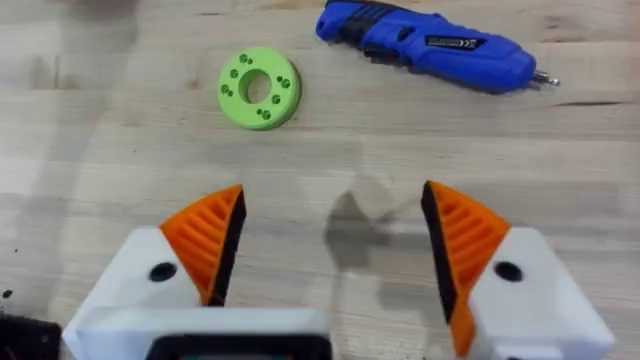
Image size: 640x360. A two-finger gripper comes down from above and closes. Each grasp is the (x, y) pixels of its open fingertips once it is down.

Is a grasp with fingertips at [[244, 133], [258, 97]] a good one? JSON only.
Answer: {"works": true}

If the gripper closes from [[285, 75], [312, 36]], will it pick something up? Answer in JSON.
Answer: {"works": false, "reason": "finger_hits_object"}

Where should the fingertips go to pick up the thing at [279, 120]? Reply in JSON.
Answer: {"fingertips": [[263, 89], [291, 51]]}

